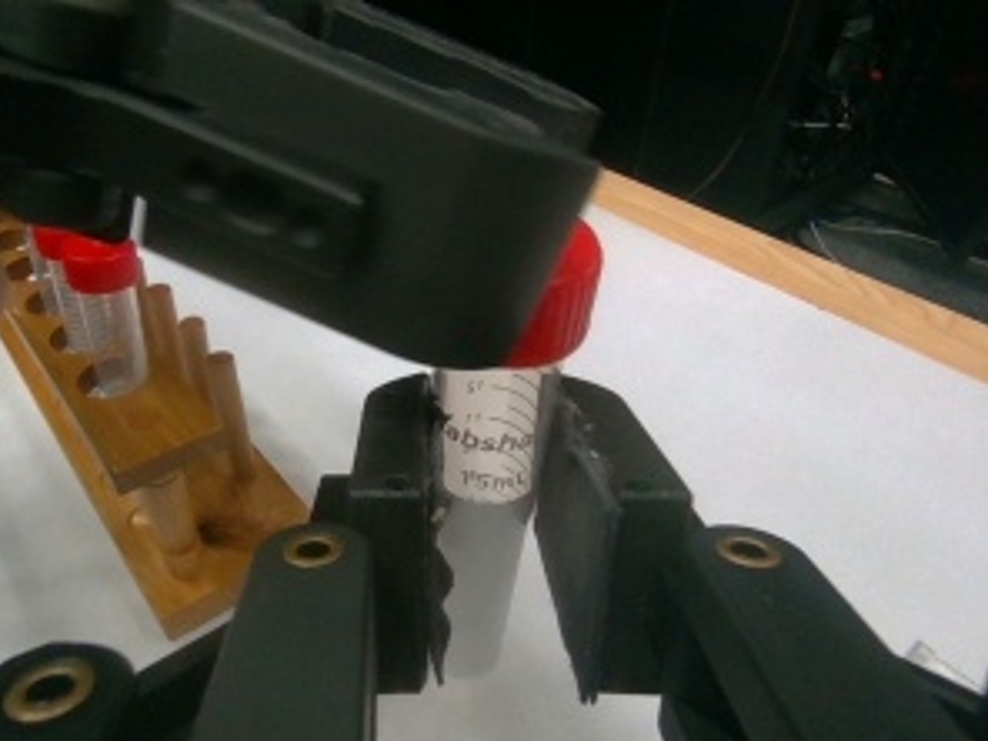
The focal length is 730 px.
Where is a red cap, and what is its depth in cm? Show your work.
Pixel: (555, 328)
Edges: (537, 366), (599, 240)
Apparent size = √((599 − 537)² + (366 − 240)²) = 140 px
Actual size ≈ 1.8 cm
Depth = focal length × actual size / apparent size = 730 × 1.8 / 140 = 9.4 cm
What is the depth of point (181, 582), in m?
0.26
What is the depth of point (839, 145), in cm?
174.1
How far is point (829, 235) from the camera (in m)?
1.77
